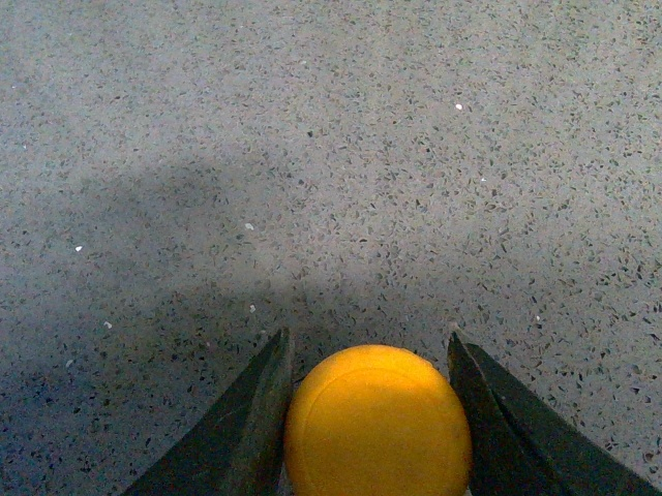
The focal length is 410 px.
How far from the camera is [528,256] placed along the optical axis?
0.170 m

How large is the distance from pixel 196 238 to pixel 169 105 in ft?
0.281

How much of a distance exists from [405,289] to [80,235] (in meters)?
0.147

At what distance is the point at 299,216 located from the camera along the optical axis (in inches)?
7.24

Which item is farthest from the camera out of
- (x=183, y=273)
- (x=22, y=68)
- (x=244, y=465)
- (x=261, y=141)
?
(x=22, y=68)

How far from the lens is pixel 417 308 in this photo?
16.3 cm

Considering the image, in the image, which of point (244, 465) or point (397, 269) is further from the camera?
point (397, 269)

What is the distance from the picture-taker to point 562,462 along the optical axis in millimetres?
61

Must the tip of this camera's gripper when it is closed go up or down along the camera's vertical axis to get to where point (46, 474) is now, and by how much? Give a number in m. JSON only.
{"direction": "down", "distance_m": 0.055}

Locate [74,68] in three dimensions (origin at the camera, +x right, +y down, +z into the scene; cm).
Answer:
(-14.8, -10.8, 23.7)

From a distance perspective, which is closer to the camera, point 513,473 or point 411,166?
point 513,473

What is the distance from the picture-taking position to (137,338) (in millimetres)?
162

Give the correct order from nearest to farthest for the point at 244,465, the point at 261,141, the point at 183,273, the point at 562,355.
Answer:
the point at 244,465, the point at 562,355, the point at 183,273, the point at 261,141

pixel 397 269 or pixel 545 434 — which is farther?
pixel 397 269

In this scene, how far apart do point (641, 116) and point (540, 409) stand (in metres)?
0.197

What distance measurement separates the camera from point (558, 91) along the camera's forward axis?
0.688ft

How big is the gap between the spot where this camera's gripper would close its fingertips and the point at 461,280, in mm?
79

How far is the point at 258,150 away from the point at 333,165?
3.9 cm

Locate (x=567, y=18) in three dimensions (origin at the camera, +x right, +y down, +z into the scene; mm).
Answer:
(136, -136, 235)

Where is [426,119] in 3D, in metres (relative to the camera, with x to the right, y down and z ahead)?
(0.048, -0.067, 0.205)

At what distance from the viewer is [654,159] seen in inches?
7.44

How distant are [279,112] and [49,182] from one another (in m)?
0.118

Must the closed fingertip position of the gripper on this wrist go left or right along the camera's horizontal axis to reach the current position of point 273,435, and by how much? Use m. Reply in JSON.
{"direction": "left", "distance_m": 0.020}

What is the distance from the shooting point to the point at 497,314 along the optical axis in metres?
0.160

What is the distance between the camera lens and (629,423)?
0.141m

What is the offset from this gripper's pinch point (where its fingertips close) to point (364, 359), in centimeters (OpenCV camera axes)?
(-0.2, 0.0, -1.7)

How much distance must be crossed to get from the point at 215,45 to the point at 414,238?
166 mm
